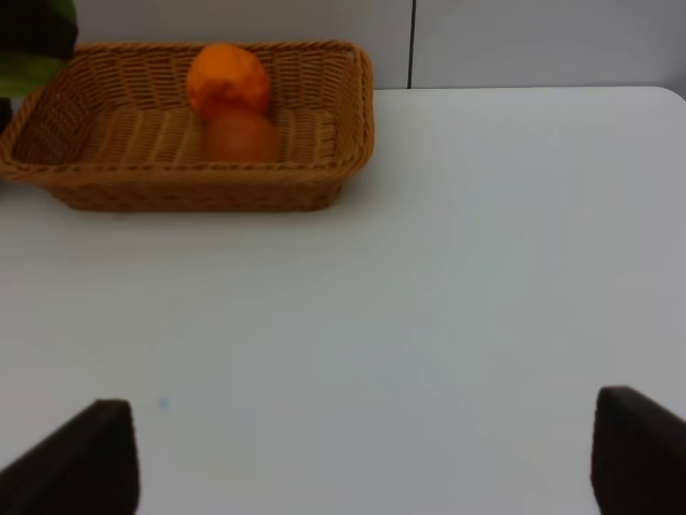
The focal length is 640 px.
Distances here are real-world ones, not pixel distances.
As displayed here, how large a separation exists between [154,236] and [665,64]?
528 millimetres

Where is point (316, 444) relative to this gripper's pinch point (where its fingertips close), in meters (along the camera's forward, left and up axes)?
(0.286, 0.020, -0.084)

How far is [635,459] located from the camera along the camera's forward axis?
0.338ft

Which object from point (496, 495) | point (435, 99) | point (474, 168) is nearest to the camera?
point (496, 495)

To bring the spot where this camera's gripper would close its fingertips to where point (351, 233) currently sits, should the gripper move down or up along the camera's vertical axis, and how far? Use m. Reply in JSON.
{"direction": "up", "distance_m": 0.054}

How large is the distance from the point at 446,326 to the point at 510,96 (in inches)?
12.25

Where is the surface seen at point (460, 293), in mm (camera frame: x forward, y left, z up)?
(488, -90, -24)

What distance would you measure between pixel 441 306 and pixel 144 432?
0.22 m

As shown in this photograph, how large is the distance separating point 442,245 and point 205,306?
0.635ft

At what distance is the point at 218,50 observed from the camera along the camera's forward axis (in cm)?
57.3

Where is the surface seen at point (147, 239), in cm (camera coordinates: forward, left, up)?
(53.5, 16.0, 1.8)

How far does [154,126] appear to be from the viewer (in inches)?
24.81

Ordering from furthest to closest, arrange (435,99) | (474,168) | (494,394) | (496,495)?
(435,99)
(474,168)
(494,394)
(496,495)

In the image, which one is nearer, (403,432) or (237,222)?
(403,432)

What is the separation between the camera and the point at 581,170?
58.3 cm

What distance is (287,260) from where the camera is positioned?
0.52m

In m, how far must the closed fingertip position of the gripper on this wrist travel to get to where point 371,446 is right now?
0.30

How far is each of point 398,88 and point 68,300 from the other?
39.0cm

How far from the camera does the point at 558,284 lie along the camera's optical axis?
19.36 inches

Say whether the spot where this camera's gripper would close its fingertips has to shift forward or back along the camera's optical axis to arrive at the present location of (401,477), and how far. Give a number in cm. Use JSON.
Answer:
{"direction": "forward", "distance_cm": 27.0}

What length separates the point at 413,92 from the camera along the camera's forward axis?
676 mm

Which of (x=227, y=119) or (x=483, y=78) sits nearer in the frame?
(x=227, y=119)

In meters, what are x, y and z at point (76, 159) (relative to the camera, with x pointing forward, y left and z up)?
(0.594, 0.241, 0.093)

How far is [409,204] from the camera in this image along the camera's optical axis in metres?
0.56

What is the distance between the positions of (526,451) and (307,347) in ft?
0.52

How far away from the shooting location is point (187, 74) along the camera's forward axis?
0.63 meters

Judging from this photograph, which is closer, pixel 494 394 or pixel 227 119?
pixel 494 394
